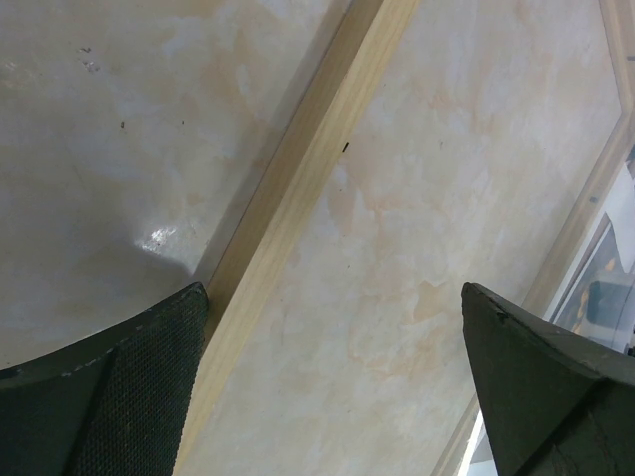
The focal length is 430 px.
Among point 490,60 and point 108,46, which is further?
point 490,60

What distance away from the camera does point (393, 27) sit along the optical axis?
16.0 cm

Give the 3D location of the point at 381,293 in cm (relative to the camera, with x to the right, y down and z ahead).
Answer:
(3.4, 3.0, 23.1)

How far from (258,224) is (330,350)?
0.095 meters

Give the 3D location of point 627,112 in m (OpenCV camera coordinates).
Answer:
(0.279, -0.113, 0.374)

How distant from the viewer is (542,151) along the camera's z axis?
296 millimetres

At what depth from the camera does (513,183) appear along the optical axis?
0.935ft

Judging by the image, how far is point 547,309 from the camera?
407 mm

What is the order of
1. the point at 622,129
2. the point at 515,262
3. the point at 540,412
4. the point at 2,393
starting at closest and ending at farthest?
the point at 2,393 < the point at 540,412 < the point at 515,262 < the point at 622,129

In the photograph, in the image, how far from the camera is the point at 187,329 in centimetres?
12.7

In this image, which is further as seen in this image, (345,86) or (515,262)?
(515,262)

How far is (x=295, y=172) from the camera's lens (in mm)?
152

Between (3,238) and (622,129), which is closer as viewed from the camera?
(3,238)

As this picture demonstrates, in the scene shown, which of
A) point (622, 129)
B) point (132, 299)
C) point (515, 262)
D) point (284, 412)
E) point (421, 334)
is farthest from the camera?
point (622, 129)

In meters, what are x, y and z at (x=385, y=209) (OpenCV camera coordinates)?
(0.033, -0.014, 0.208)

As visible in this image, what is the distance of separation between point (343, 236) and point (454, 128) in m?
0.084

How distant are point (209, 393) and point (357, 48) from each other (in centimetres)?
13.9

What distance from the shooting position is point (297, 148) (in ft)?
0.503

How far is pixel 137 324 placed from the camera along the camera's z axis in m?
0.105

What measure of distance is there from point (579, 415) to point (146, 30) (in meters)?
0.134

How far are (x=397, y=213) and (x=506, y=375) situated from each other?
0.384 feet

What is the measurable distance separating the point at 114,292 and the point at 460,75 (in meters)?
0.178

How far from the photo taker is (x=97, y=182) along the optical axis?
4.82 inches
